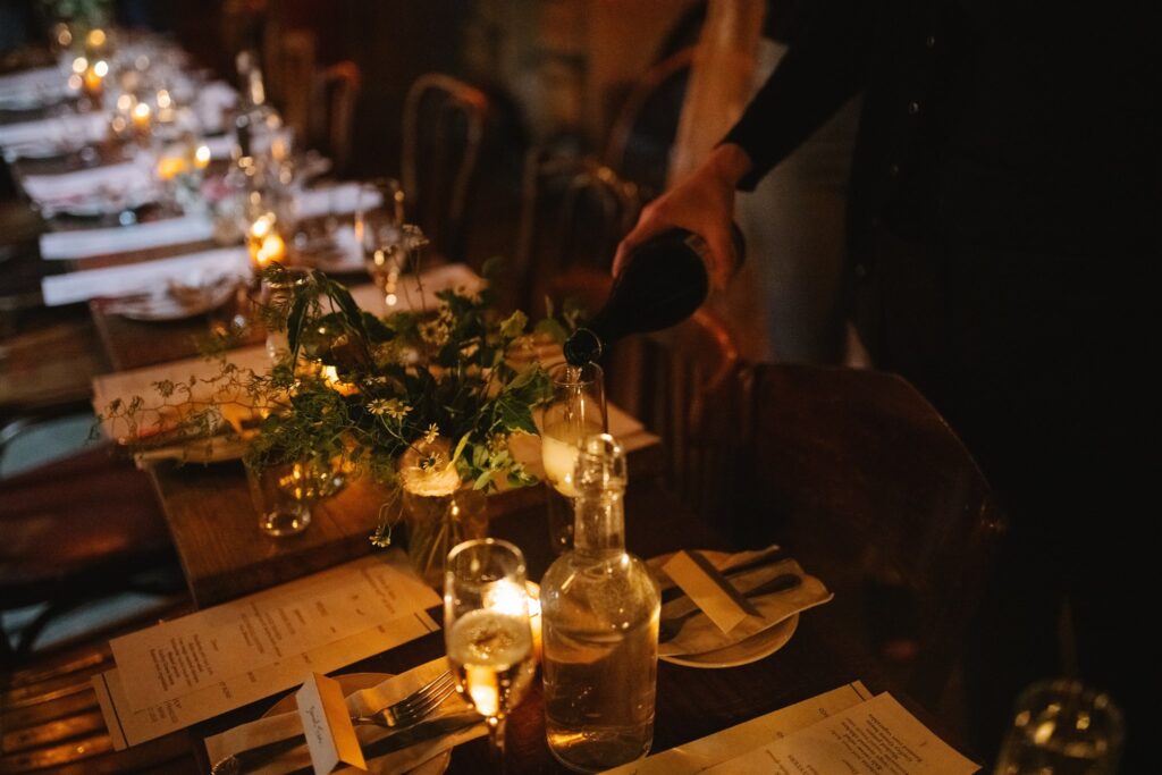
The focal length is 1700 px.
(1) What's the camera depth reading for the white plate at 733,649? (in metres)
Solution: 1.47 m
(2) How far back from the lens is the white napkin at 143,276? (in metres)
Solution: 2.35 m
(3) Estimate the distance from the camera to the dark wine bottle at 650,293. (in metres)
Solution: 1.58 m
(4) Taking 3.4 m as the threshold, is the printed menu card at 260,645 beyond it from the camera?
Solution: No
